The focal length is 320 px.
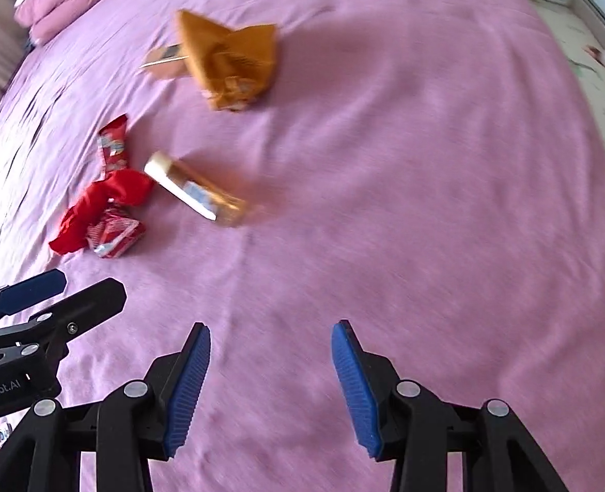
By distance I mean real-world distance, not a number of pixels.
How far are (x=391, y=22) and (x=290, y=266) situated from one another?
0.309 metres

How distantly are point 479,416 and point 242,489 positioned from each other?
0.222 metres

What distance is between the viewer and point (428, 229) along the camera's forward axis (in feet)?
0.750

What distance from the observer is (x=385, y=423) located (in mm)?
71

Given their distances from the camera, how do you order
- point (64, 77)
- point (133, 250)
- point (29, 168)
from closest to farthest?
point (133, 250)
point (29, 168)
point (64, 77)

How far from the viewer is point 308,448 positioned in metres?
0.201

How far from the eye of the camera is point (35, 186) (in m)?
0.431

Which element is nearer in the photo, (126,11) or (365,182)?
(365,182)

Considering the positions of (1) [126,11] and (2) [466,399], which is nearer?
(2) [466,399]

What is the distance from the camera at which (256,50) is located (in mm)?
295

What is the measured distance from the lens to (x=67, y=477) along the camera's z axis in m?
0.044

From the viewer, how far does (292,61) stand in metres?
0.314

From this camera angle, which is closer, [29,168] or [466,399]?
[466,399]

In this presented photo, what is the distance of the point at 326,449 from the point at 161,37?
0.641 meters

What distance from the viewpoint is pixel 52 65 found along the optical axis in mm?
702

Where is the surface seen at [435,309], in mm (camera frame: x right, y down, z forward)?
(97, 45, 211)

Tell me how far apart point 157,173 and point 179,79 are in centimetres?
17.2

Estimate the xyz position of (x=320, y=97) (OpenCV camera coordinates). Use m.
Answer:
(0.020, -0.145, 0.288)

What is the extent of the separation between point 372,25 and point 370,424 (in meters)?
0.392

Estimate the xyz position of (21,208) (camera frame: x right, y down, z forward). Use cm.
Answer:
(-53.9, -7.6, 43.1)

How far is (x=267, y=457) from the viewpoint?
20.6 cm

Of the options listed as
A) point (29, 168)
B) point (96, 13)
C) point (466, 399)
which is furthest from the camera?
point (96, 13)

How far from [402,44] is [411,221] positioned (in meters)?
0.208
